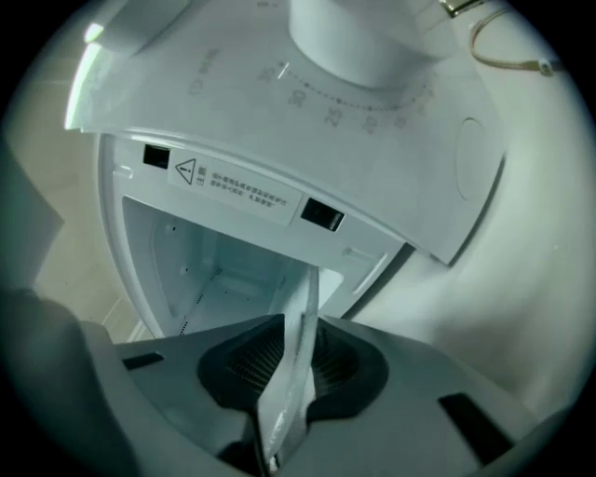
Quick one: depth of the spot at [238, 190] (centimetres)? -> 7.1 cm
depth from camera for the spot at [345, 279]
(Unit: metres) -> 0.105 m
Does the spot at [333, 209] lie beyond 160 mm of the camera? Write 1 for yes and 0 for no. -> 0
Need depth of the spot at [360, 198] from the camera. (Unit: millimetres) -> 75 mm
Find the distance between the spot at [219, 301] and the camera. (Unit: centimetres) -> 33.1 cm
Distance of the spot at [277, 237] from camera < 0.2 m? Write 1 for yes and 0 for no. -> 1
